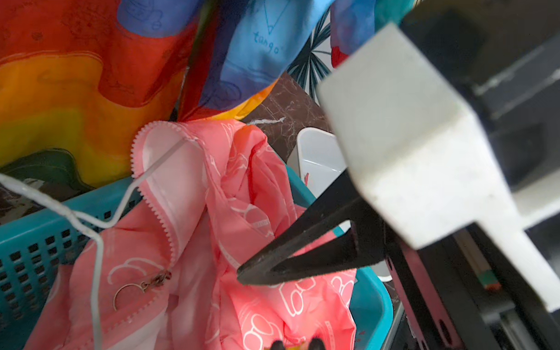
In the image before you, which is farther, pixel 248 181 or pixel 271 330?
pixel 248 181

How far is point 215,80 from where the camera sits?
0.18 metres

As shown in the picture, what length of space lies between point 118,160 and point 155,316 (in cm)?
13.3

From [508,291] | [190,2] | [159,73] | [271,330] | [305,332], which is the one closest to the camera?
[508,291]

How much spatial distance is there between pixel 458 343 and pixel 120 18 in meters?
0.22

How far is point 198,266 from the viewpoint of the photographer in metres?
0.27

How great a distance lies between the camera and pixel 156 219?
25.4 centimetres

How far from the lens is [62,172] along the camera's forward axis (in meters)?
0.34

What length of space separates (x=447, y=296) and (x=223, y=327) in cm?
17.1

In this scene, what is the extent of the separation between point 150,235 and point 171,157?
6.0 cm

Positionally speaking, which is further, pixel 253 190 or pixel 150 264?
pixel 253 190

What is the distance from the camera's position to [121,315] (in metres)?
0.19

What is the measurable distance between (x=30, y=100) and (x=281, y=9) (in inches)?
8.41

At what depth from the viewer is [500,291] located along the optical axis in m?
0.10

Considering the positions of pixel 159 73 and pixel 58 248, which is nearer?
pixel 159 73

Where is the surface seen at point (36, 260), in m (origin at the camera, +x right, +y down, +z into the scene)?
(-0.187, 0.061, 0.248)

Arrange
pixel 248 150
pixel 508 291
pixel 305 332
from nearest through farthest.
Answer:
pixel 508 291
pixel 305 332
pixel 248 150

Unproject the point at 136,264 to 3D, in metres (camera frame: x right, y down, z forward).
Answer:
(-0.107, 0.063, 0.237)

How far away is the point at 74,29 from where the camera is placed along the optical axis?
8.98 inches

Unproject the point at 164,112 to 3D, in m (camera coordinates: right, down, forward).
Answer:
(-0.093, -0.047, 0.254)

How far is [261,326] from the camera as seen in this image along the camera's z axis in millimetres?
234

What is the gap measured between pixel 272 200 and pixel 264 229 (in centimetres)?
4.2

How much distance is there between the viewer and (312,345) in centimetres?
8.8
